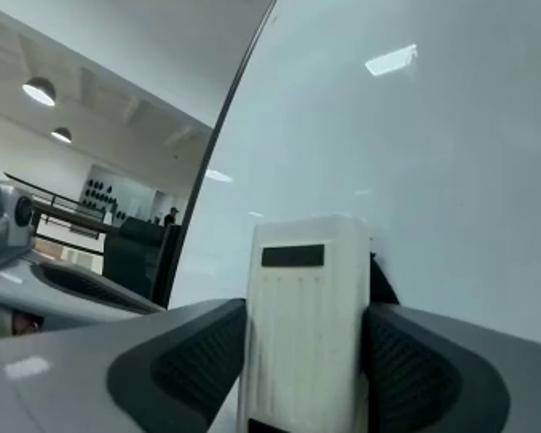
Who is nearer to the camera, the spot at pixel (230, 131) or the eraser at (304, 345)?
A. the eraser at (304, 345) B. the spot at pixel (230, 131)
A
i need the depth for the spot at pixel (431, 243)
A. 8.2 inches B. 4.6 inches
B
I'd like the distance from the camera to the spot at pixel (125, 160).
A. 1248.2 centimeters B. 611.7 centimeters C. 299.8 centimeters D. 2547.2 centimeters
B
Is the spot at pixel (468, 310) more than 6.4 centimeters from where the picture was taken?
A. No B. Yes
B
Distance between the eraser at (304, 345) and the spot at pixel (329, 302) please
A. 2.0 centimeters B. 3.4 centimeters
A
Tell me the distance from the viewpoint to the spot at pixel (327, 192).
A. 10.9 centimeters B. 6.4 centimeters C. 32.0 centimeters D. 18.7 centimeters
D
